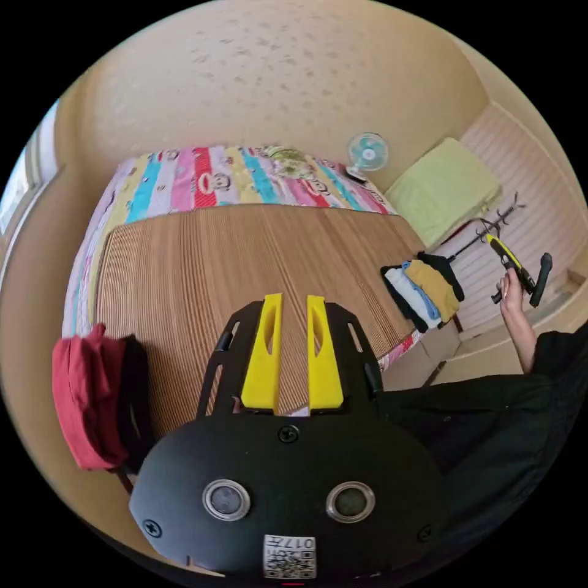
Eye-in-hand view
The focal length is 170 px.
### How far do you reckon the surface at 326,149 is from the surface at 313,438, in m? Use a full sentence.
Measured point to point, the surface at 326,149 and the surface at 313,438 are 1.765 m apart.

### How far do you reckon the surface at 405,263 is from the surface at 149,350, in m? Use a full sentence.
Measured point to point, the surface at 405,263 and the surface at 149,350 are 1.053 m apart.

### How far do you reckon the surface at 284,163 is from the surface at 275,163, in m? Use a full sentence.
Measured point to point, the surface at 284,163 and the surface at 275,163 are 0.059 m apart.

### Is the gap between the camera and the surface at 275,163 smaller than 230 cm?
yes

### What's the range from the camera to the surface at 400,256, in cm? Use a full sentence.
The depth of the surface at 400,256 is 93.1 cm.

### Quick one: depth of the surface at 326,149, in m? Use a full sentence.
Along the camera's viewing axis, the surface at 326,149 is 1.137 m out.

